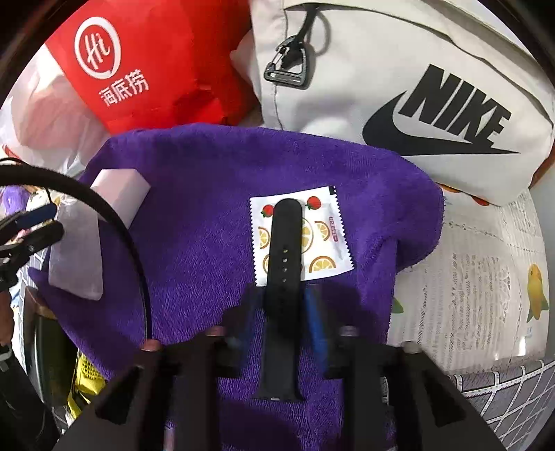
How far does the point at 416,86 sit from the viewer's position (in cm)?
8.6

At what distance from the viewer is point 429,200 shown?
10.6 centimetres

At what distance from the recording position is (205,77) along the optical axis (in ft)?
0.442

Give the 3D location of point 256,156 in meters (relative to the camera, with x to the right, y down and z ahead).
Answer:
(-0.019, -0.062, 0.158)

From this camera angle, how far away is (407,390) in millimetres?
44

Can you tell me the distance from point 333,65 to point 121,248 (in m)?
0.223

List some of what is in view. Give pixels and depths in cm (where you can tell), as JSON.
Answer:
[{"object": "parrot", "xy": [536, 292]}, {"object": "grey Nike bag", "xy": [416, 87], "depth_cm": 8.6}, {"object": "towel", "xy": [194, 194], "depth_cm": 16.9}, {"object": "black watch strap", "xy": [284, 243], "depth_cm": 13.9}, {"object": "fruit-printed sachet", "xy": [325, 243], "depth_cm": 13.7}, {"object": "grey checked cloth", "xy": [513, 392]}]

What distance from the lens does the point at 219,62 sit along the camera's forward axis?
135 millimetres

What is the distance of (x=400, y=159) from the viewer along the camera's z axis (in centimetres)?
12.1

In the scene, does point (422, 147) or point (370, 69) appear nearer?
point (370, 69)

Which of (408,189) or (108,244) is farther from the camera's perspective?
(108,244)

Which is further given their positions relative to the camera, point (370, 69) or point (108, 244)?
point (108, 244)

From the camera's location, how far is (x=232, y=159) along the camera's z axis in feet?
0.545

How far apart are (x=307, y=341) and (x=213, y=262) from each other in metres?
0.082

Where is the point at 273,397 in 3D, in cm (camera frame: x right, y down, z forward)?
(-0.5, 9.5, 10.0)

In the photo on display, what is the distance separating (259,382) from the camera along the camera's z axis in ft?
0.350

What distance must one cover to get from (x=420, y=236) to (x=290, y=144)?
0.107 metres

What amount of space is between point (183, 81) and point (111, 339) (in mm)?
230
